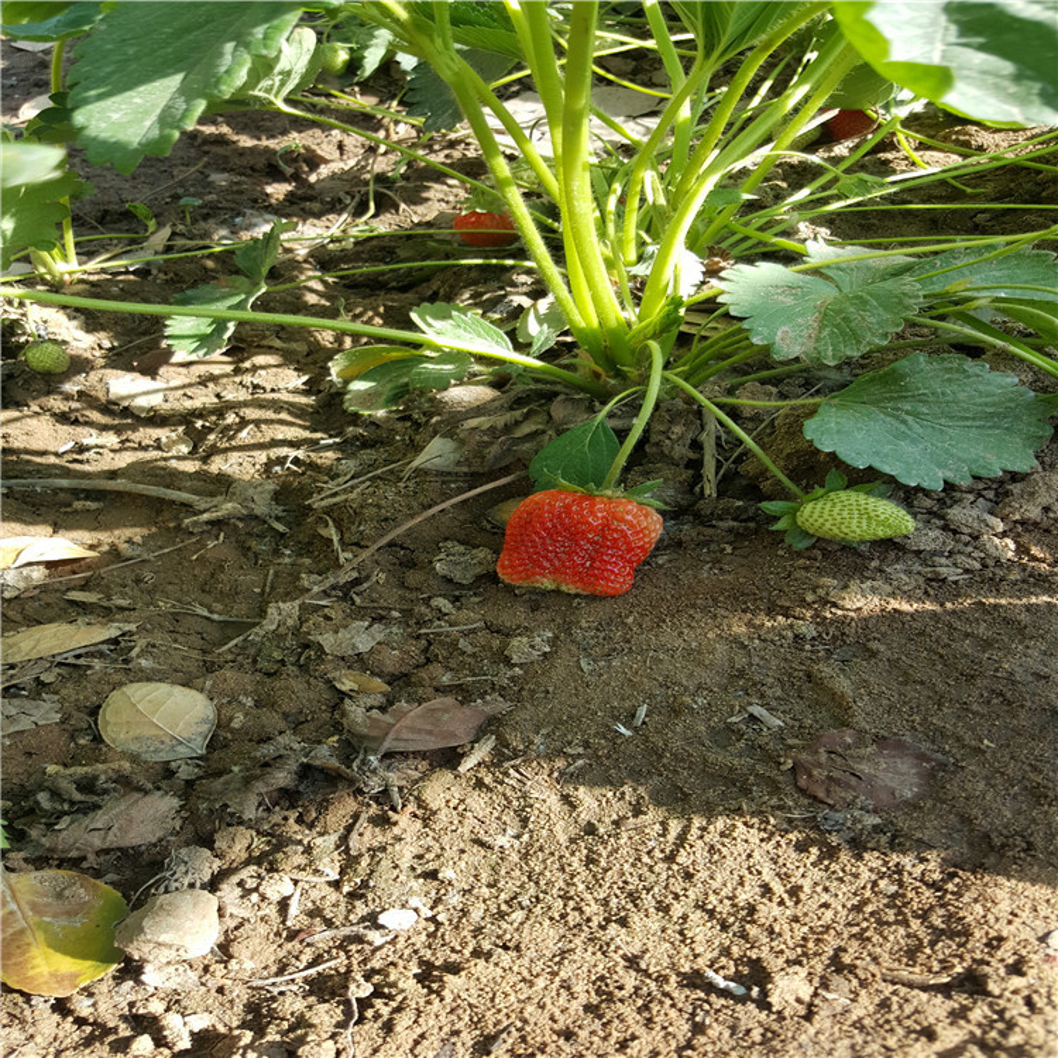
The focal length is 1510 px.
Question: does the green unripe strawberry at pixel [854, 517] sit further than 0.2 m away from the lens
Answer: yes

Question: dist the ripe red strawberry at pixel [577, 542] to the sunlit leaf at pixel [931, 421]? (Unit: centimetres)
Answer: 9.2 cm

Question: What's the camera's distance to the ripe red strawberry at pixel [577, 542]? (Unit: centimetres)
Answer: 36.4 cm

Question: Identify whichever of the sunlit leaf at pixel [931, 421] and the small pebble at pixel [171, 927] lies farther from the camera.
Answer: the sunlit leaf

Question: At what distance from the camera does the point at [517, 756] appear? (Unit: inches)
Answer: 13.3 in

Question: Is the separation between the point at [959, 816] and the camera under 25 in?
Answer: yes

